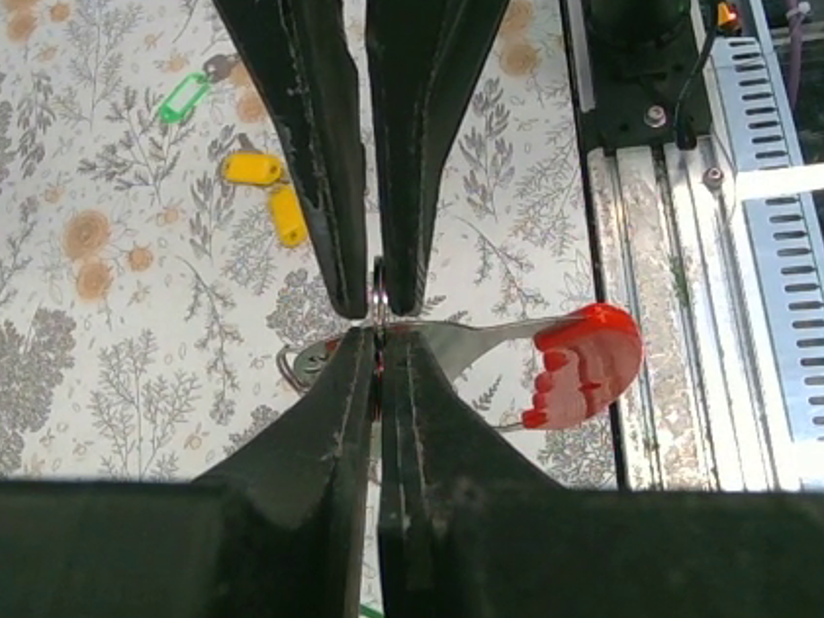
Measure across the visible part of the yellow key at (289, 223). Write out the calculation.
Actual size ≈ 4.6 cm
Edges: (278, 187), (296, 246)
Apparent size = √((296 - 278)² + (246 - 187)²) = 62 px
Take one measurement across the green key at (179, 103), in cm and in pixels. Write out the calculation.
Actual size ≈ 5.0 cm
Edges: (164, 122), (204, 74)
Apparent size = √((204 - 164)² + (122 - 74)²) = 62 px
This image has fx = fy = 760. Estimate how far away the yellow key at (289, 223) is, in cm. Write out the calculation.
Depth = focal length · actual size / apparent size = 760 · 4.6 / 62 = 56.4 cm
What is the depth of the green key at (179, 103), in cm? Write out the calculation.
Depth = focal length · actual size / apparent size = 760 · 5.0 / 62 = 61.3 cm
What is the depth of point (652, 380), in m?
0.443
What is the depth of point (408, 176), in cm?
12.9
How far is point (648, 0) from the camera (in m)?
0.474
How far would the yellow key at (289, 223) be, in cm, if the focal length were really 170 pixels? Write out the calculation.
Depth = focal length · actual size / apparent size = 170 · 4.6 / 62 = 12.6 cm
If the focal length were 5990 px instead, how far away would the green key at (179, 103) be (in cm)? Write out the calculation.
Depth = focal length · actual size / apparent size = 5990 · 5.0 / 62 = 483.1 cm
